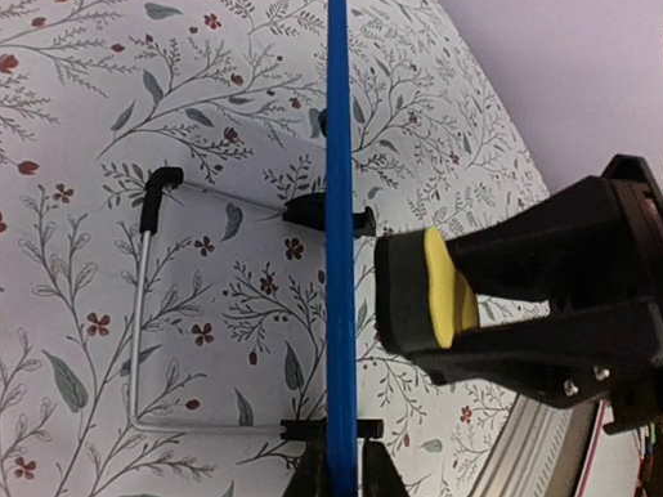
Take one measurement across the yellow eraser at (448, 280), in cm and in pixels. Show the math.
True size ≈ 3.1 cm
Edge pixels: (443, 238), (456, 334)
Apparent size = √((456 − 443)² + (334 − 238)²) = 97 px
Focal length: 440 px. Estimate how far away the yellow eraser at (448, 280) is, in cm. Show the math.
Depth = focal length × true size ÷ apparent size = 440 × 3.1 ÷ 97 = 14.1 cm
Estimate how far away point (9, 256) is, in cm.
18.1
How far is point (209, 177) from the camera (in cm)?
28.0
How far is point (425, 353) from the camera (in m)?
0.128
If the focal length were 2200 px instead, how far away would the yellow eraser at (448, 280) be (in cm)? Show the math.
Depth = focal length × true size ÷ apparent size = 2200 × 3.1 ÷ 97 = 70.3 cm
